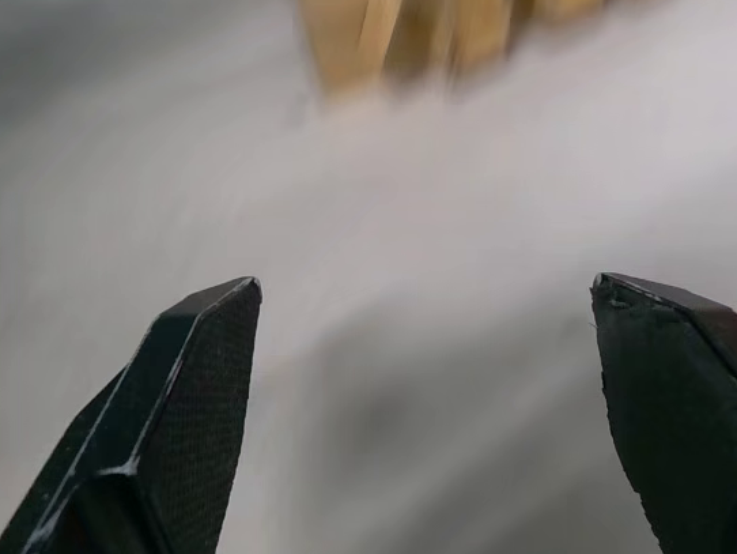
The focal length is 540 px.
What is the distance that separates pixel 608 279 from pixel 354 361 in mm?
69

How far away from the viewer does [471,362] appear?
0.136 meters

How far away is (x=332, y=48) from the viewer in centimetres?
19.0

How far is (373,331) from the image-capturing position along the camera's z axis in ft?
0.484

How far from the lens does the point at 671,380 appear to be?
7.4 centimetres

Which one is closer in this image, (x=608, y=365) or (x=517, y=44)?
(x=608, y=365)

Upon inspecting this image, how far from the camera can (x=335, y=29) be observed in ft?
0.610

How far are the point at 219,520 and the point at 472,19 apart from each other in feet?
0.581

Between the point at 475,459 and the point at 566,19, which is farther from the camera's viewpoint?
the point at 566,19

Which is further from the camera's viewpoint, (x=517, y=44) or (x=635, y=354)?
(x=517, y=44)

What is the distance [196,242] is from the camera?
0.582 feet

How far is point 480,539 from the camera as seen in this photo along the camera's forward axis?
0.108 meters

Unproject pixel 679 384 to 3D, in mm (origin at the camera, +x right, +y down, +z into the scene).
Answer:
(42, 15, 72)

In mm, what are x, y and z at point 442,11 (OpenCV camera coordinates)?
(26, -93, 183)

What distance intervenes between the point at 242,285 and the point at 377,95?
139 mm

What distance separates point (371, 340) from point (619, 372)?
70 millimetres

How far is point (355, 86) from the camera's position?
0.206m

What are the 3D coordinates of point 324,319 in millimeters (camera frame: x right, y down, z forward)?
(-12, 12, 151)

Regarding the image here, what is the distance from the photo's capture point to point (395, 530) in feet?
0.371

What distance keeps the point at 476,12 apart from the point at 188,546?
0.184 metres

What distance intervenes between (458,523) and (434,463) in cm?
1.4

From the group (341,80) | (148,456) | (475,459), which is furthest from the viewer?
(341,80)

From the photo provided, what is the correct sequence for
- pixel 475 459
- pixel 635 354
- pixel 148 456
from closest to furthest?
pixel 148 456
pixel 635 354
pixel 475 459
